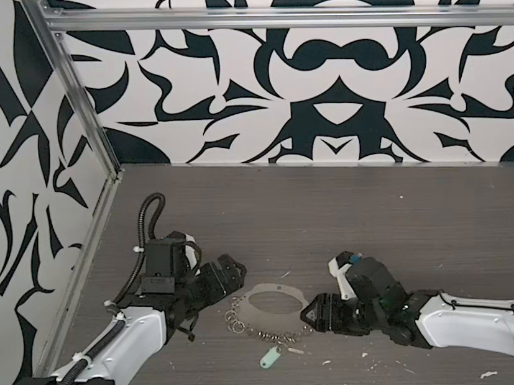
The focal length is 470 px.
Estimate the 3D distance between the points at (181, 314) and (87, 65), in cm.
67.1
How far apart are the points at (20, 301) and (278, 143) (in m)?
0.668
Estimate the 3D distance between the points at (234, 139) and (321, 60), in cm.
31.4
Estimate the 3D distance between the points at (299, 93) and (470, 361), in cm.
69.2
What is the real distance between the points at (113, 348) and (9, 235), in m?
0.503
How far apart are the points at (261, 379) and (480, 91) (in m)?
0.809
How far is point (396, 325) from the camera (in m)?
0.696
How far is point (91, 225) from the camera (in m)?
1.178
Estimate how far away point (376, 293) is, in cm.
72.1
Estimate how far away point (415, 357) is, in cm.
90.9
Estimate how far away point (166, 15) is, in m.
0.946
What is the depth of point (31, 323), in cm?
93.3
